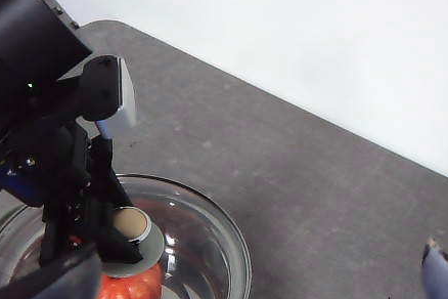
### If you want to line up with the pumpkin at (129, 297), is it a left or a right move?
left

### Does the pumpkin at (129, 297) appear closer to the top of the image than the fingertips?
no

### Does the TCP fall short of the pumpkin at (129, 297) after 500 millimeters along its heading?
no

